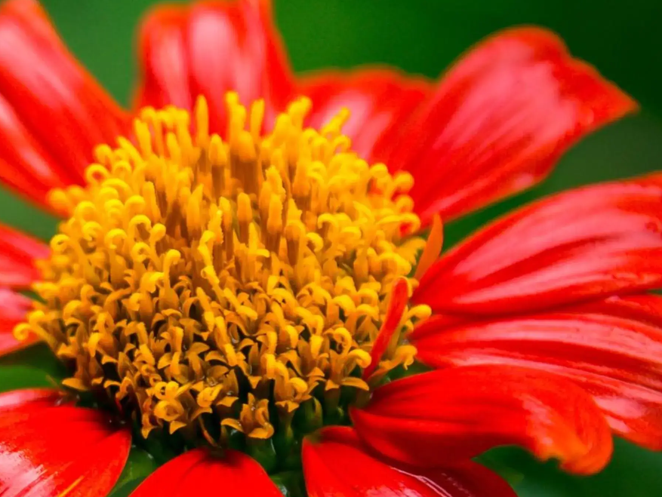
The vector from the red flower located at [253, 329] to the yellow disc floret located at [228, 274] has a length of 0.4 centimeters.
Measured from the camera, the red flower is 10.9 centimeters away.
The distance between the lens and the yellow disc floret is 11.0 centimeters.
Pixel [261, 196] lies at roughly 11.4 centimeters from the camera.
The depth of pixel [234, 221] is 11.4 centimeters.
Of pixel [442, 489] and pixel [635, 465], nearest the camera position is pixel [442, 489].
